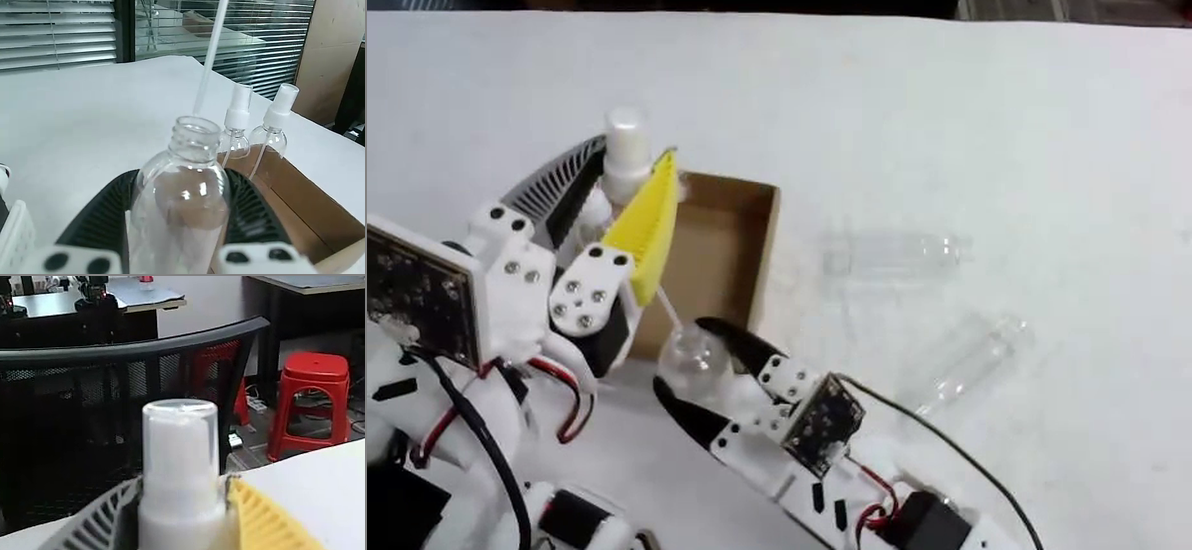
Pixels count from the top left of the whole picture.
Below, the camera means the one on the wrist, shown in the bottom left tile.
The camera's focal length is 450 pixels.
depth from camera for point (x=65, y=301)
Approx. 40 in.
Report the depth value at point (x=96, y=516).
Approx. 4 in.
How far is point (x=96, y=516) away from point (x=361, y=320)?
Approx. 102 in.
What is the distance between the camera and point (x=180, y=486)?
Approx. 4 in.
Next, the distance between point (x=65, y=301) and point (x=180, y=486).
Approx. 39 in.
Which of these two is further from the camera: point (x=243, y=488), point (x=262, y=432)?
Point (x=262, y=432).
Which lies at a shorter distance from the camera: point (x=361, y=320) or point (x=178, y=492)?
Point (x=178, y=492).
